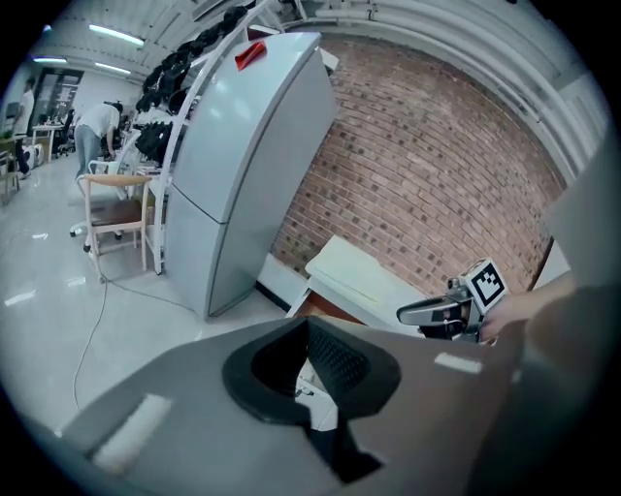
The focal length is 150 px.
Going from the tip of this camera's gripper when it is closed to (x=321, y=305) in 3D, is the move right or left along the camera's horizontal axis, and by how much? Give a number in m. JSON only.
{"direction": "right", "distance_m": 0.052}

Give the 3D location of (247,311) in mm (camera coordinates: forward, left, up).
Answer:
(1027, 458, -506)

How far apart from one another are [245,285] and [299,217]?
0.664m

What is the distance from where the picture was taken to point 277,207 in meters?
0.862

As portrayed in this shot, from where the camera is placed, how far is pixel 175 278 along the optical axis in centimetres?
76.1

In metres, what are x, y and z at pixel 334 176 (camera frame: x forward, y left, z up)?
(0.918, -0.179, 0.465)

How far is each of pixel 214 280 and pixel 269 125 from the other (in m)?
0.739

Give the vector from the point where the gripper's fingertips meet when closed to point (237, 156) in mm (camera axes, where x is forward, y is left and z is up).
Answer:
(322, 251, 364)

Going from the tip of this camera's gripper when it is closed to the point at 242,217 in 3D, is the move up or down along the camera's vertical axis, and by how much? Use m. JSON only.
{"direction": "up", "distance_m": 0.181}

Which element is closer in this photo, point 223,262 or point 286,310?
point 223,262

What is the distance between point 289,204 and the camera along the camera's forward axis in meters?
0.978

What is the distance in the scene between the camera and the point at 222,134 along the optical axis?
43.3 cm

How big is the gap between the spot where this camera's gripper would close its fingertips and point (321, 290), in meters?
0.384

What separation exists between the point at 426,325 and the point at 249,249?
850mm

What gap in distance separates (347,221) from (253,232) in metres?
0.596

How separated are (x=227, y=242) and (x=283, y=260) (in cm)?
58.7

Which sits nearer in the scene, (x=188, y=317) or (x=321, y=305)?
(x=321, y=305)

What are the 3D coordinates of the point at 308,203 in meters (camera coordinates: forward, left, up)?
(1.012, -0.004, 0.299)

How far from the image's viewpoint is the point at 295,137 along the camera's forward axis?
593 mm

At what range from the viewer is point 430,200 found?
0.741m

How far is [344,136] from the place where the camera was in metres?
0.837

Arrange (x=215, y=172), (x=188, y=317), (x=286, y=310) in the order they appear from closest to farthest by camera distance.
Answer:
(x=215, y=172)
(x=188, y=317)
(x=286, y=310)

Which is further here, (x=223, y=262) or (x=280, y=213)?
(x=280, y=213)

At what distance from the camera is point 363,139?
80.6 cm

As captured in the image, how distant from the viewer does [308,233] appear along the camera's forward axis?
1054 millimetres

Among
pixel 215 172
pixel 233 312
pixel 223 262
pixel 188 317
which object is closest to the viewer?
pixel 215 172

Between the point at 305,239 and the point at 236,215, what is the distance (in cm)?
57.4
